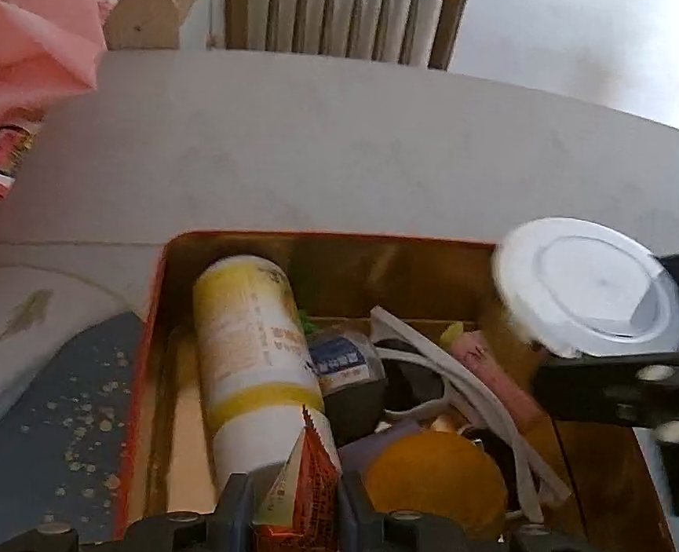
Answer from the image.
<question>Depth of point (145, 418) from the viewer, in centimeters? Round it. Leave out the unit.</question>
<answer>20</answer>
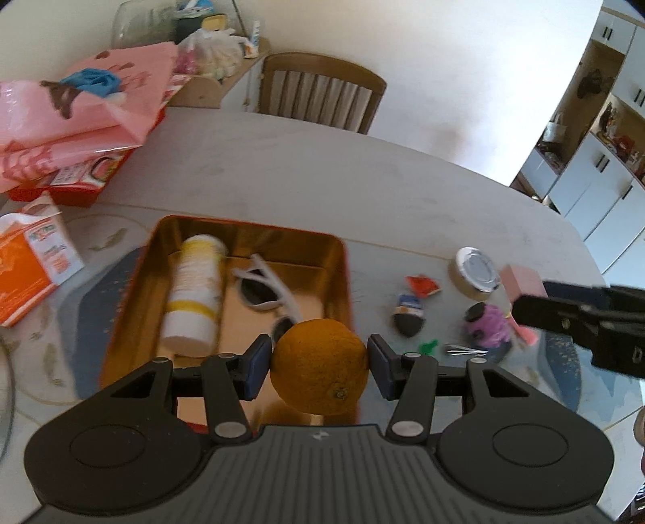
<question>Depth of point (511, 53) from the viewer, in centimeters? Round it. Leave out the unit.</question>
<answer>81</answer>
